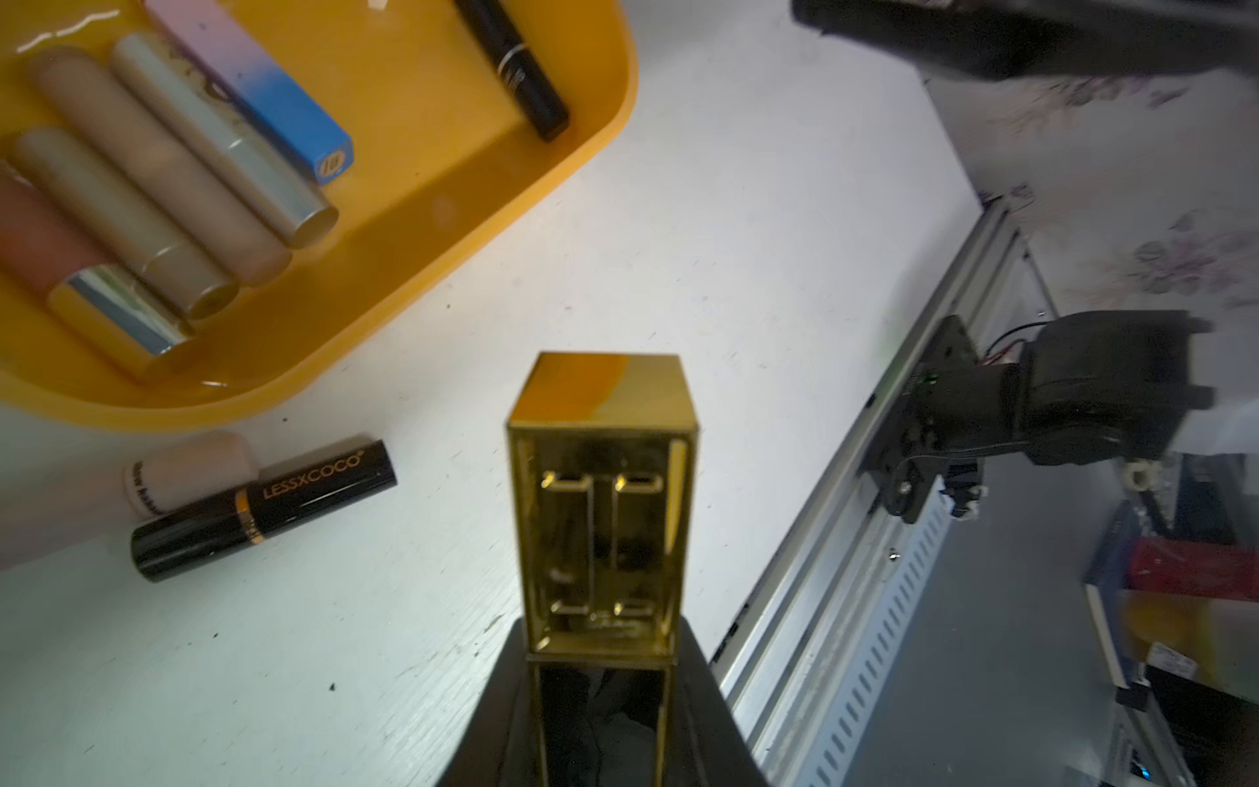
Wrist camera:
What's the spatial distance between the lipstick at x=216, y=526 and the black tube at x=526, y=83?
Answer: Approx. 225 mm
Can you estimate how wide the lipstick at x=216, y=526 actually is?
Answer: Approx. 19 mm
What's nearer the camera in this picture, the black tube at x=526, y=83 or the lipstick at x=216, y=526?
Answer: The lipstick
